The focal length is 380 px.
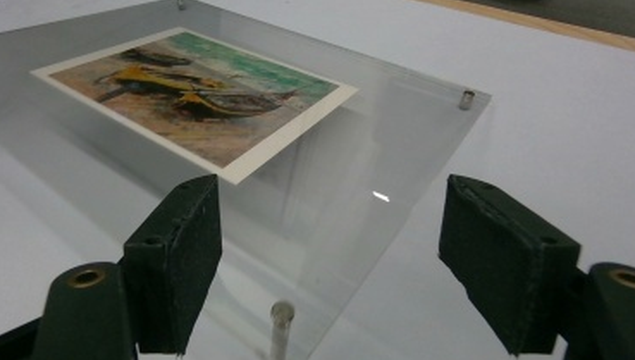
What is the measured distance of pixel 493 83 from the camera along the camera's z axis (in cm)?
29.3

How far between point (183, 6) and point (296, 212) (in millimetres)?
300

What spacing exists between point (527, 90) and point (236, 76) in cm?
21.6

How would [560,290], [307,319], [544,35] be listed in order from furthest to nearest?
[544,35]
[307,319]
[560,290]

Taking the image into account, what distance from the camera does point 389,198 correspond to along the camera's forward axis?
0.747 feet

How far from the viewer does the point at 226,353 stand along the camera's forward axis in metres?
0.176

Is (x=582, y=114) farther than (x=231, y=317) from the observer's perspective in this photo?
Yes

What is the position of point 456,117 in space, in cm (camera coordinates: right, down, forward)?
(9.9, -4.4, 26.9)

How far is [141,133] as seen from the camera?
0.641 feet

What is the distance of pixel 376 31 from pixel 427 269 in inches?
9.25

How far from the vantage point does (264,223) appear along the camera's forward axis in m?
0.220

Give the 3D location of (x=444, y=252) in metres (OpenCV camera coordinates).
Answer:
(0.034, 0.019, 0.102)

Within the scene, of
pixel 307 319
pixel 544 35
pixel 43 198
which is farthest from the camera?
pixel 544 35

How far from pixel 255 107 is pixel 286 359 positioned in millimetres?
140

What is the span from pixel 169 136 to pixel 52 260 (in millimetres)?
103

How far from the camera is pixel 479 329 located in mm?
180

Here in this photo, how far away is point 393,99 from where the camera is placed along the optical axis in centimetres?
28.5

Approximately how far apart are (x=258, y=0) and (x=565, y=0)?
160.2cm

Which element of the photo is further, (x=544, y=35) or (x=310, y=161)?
(x=544, y=35)

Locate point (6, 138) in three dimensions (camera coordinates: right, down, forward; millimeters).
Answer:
(-240, -32, 275)

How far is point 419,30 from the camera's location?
1.133ft

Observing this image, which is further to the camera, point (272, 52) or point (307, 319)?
point (272, 52)

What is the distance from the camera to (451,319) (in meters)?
0.183
